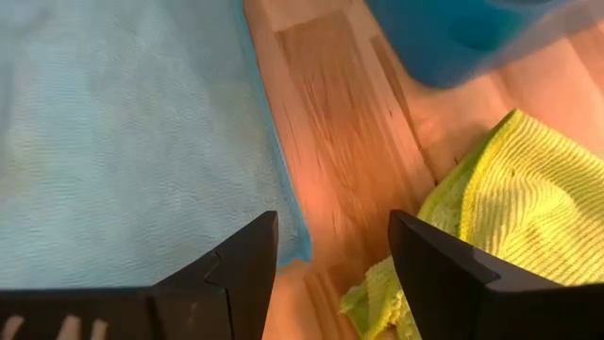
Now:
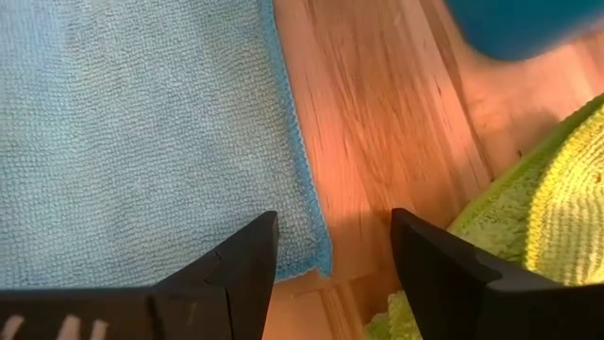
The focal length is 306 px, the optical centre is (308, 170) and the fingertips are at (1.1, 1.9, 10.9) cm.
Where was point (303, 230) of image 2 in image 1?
[288, 229]
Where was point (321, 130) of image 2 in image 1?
[298, 149]
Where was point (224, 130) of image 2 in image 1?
[220, 153]
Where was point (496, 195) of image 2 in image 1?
[444, 192]
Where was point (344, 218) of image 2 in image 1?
[320, 218]
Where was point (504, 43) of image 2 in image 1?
[434, 77]
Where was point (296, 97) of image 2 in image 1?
[277, 124]
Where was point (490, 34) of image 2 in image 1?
[424, 70]
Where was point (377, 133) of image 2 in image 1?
[344, 149]
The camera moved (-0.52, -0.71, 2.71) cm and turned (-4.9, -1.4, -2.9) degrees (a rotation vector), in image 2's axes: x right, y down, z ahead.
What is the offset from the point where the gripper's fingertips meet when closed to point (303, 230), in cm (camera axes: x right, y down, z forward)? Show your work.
Same point in image 1: (288, 229)
Lens distortion: small
Without the rotation = (288, 229) rotated by (4.9, 1.4, 2.9) degrees = (293, 201)
Shift in y = 201 - 230 = -29 px
Pixels from centre = 201 - 170 = 31 px
Depth = (focal length * move down - pixels from centre * move ahead) / shift = (306 * (-0.71) - 31 * 2.71) / (-29) = (-217.26 - 84.01) / (-29) = -301.27 / (-29) = 10.4 cm
Right of the camera = (x - centre x) * depth / focal length = (303 - 308) * 10.4 / 306 = -0.2 cm
Down from the camera = (y - centre y) * depth / focal length = (230 - 170) * 10.4 / 306 = 2.0 cm
From the fingertips = (right, down, depth) - fingertips = (-0.2, 2.0, 10.4) - (1.1, 1.9, 10.9) = (-1.3, 0.1, -0.5) cm
Between the fingers? yes
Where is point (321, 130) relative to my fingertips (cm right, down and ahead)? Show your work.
Same point in image 1: (298, 149)
Lens distortion: small
Without the rotation = (298, 149) rotated by (4.9, 1.4, 2.9) degrees = (307, 122)
Shift in x = 307 - 321 = -14 px
Pixels from centre = 307 - 308 = -1 px
Depth = (focal length * move right - pixels from centre * move ahead) / shift = (306 * (-0.52) - (-1) * 2.71) / (-14) = (-159.12 - (-2.71)) / (-14) = -156.41 / (-14) = 11.2 cm
Right of the camera = (x - centre x) * depth / focal length = (321 - 308) * 11.2 / 306 = 0.5 cm
Down from the camera = (y - centre y) * depth / focal length = (130 - 170) * 11.2 / 306 = -1.5 cm
From the fingertips = (right, down, depth) - fingertips = (0.5, -1.5, 11.2) - (1.1, 1.9, 10.9) = (-0.6, -3.4, 0.3) cm
Between the fingers? no
